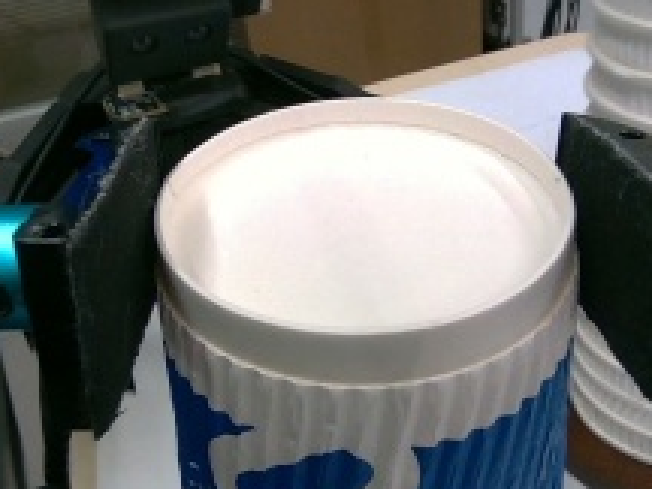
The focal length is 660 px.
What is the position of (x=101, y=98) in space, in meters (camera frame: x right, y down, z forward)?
(-0.075, -0.049, 0.214)

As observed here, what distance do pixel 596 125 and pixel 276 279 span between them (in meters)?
0.055

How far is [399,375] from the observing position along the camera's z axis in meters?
0.078

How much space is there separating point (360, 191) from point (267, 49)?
1.984m

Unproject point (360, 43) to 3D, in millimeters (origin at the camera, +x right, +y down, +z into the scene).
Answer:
(106, -623, 2000)

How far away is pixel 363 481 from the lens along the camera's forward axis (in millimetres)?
83

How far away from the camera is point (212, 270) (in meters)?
0.090

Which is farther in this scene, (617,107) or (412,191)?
(617,107)

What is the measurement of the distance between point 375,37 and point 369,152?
1.992 metres

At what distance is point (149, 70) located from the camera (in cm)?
20.6

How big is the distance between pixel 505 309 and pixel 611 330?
2.6 cm

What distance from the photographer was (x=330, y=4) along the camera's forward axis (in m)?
1.915

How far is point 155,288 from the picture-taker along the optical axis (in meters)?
0.102

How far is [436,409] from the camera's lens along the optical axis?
80 millimetres

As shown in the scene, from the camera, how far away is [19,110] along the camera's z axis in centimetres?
247.1

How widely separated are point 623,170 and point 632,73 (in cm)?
12.4

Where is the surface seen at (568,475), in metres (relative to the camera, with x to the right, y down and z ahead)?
(0.102, 0.097, 0.285)

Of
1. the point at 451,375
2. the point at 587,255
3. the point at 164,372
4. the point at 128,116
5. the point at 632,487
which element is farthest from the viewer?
the point at 164,372

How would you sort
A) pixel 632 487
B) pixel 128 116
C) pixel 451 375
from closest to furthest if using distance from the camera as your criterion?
1. pixel 451 375
2. pixel 128 116
3. pixel 632 487

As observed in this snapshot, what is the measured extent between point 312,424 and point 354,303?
0.016 meters

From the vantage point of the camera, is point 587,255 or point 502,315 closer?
point 502,315

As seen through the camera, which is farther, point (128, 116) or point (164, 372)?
point (164, 372)

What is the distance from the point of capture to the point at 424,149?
0.379 ft
